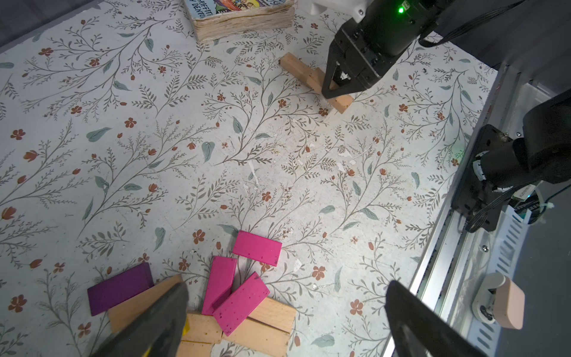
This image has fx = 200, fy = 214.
* **the purple block at 121,287 est. width (centimetres):** 3.0
* **sensor-to-purple block at 121,287 distance (centimetres):** 22.8
* **the tan bar at 144,301 camera range (centimetres):** 22.8
